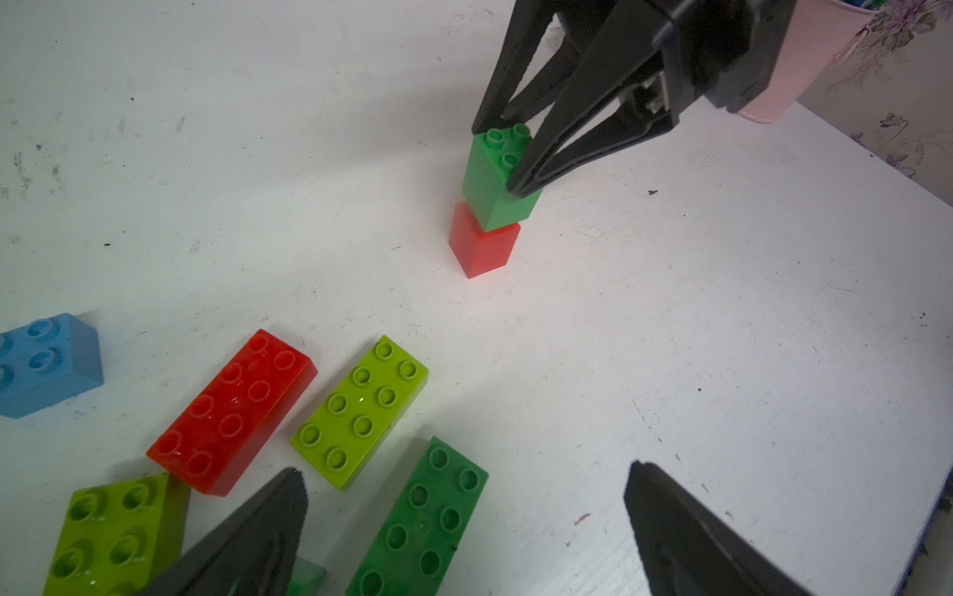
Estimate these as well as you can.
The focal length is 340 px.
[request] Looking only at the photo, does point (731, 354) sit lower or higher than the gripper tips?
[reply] higher
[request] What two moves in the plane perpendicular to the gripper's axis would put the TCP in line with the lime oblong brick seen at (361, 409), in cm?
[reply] left by 5.3 centimeters; down by 3.2 centimeters
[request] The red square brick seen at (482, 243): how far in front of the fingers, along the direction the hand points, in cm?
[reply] about 13.3 centimeters
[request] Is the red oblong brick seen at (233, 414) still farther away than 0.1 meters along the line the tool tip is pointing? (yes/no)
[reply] no
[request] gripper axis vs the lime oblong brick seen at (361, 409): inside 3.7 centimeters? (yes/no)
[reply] no
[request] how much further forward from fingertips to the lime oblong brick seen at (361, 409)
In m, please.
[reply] about 0.058 meters
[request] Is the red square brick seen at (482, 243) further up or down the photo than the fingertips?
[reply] up
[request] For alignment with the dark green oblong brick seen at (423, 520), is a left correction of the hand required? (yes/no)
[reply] yes
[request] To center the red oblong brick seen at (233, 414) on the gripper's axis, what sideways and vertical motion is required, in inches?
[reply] left by 4.1 inches; down by 0.9 inches
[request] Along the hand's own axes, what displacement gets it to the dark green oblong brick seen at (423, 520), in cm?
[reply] left by 2.1 centimeters; down by 5.9 centimeters; forward by 2.5 centimeters
